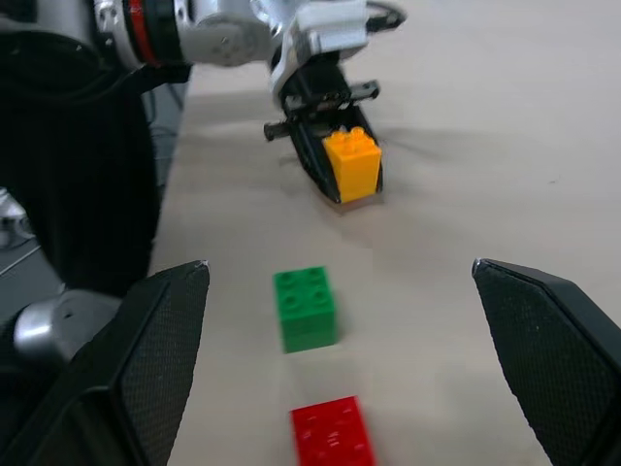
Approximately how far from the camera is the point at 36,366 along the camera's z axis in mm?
327

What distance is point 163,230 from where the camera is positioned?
290 millimetres

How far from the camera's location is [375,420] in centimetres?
18.7

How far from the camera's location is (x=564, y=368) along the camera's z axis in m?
0.068

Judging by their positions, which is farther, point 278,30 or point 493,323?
point 278,30

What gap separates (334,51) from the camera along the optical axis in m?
0.265

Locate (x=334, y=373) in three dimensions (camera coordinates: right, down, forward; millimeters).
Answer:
(16, 77, 207)

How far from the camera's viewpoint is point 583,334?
64mm

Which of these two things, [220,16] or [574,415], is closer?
[574,415]

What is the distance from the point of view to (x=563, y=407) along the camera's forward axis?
0.223ft

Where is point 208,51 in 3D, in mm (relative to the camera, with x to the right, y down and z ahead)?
(-78, -145, 304)

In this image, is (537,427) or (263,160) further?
(263,160)

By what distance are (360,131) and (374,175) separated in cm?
3.3

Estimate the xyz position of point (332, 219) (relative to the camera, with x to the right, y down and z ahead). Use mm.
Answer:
(21, -9, 288)

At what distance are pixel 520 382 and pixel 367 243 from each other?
193 mm

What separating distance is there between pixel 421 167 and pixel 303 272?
0.176 meters

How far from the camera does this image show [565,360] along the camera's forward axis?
6.8 cm

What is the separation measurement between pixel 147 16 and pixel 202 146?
11.4 centimetres

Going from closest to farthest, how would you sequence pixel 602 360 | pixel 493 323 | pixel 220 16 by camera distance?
pixel 602 360
pixel 493 323
pixel 220 16

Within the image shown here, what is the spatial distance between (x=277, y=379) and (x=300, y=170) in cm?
18.4

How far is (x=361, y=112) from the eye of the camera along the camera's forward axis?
0.313 meters

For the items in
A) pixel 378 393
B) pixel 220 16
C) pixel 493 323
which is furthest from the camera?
pixel 220 16

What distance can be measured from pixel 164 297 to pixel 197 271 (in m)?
0.021
